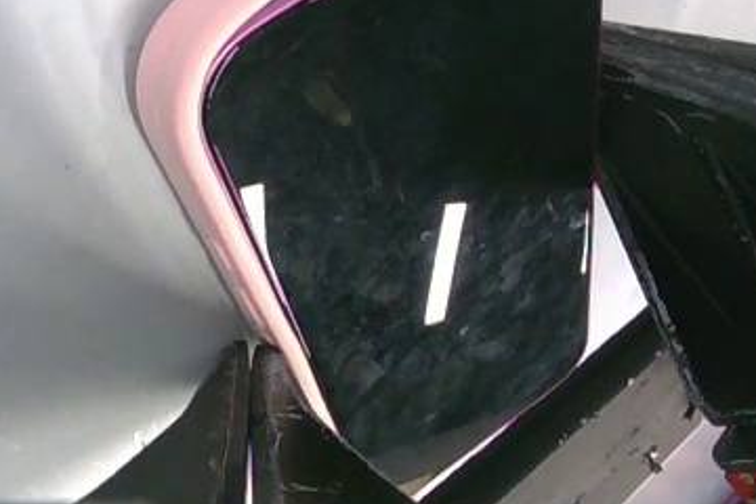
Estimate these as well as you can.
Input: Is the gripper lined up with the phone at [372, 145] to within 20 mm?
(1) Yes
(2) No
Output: (2) No
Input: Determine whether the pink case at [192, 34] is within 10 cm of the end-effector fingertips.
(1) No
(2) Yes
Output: (2) Yes
